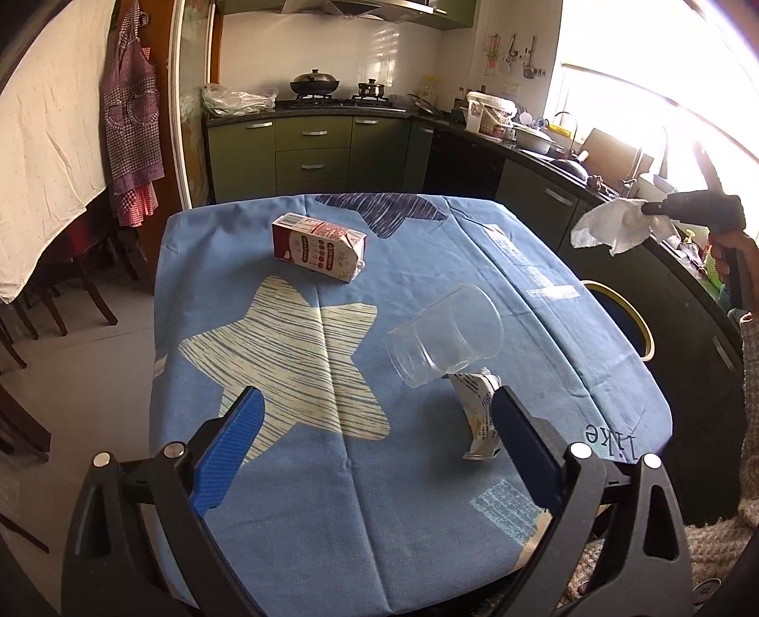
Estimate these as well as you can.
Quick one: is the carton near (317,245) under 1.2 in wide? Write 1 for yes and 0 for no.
0
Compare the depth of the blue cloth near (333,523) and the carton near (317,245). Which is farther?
The more distant is the carton.
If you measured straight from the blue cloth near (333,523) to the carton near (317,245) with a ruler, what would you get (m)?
approx 0.28 m
